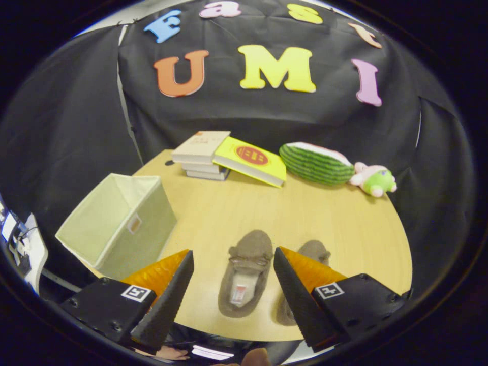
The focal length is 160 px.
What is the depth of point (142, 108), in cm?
77.6
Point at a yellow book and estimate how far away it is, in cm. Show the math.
Position in the image: (240, 156)
Edge pixels: (218, 148), (286, 174)
Size in the image = sqrt((286 - 218)^2 + (174 - 148)^2) = 73 px
True size: about 26.9 cm
Depth = focal length * true size / size in the image = 160 * 26.9 / 73 = 59.0 cm
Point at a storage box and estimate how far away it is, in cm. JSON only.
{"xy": [112, 243], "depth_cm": 20.1}
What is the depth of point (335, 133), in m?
0.643
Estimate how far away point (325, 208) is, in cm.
46.0
